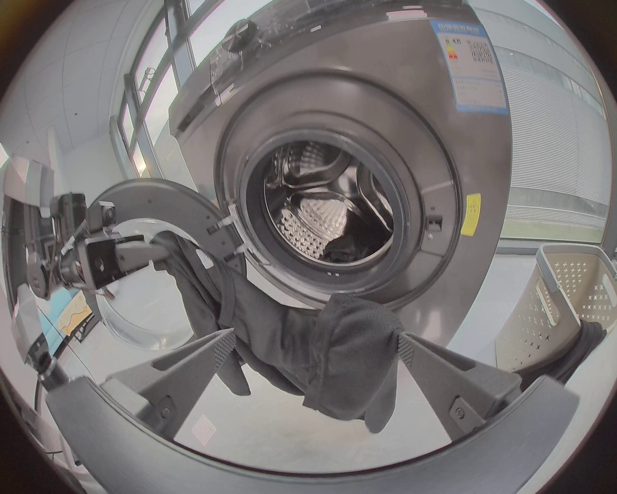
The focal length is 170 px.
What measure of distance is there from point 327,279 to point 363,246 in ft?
0.522

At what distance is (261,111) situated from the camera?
0.202 metres

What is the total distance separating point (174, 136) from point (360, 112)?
42.0 cm

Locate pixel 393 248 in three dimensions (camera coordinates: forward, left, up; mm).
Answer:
(235, -126, -3)

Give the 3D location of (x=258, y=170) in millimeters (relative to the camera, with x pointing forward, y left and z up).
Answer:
(290, 95, 142)

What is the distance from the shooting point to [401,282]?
26.8 centimetres

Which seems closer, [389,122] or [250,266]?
[389,122]

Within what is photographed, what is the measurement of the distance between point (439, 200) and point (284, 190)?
1.657ft

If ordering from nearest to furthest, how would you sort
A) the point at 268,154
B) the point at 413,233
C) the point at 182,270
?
the point at 182,270 → the point at 413,233 → the point at 268,154

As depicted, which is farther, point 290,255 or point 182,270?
point 290,255

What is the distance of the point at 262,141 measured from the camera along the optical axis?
0.753 feet

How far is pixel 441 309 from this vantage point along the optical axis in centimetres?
24.6

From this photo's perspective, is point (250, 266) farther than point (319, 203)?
No

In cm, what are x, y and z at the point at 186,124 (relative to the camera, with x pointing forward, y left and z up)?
(25.9, 26.7, 26.3)

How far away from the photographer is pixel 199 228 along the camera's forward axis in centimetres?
31.5

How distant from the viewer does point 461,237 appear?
0.564 feet

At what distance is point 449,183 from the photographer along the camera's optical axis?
0.499ft

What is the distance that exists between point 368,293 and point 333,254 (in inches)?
7.02

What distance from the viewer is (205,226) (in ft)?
1.052

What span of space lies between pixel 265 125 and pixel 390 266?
295mm

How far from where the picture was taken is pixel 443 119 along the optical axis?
0.116m

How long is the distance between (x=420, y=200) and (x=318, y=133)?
0.155 m

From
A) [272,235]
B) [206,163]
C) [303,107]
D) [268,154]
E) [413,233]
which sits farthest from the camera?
[272,235]
